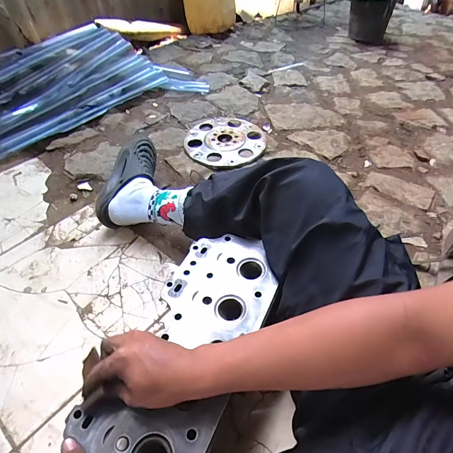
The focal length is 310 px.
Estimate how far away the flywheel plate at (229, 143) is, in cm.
106.2
